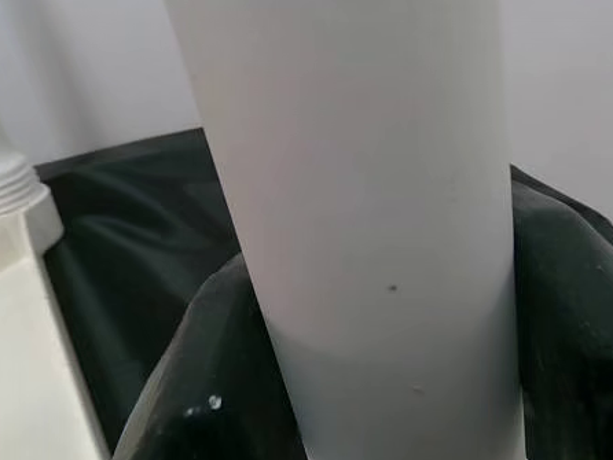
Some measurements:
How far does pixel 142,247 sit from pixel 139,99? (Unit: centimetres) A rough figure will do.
roughly 19 cm
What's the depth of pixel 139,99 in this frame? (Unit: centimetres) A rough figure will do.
48 cm or so.
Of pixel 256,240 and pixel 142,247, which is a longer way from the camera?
Pixel 142,247 is further away.
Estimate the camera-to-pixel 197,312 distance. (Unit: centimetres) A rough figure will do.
Looks like 7 cm.
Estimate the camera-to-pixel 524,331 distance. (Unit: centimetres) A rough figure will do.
I'd estimate 7 cm.
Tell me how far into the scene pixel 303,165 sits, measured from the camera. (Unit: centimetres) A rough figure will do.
About 6 cm.
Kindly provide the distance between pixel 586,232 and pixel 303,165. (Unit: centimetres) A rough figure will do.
Close to 4 cm.
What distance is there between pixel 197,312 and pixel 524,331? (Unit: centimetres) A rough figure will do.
~4 cm
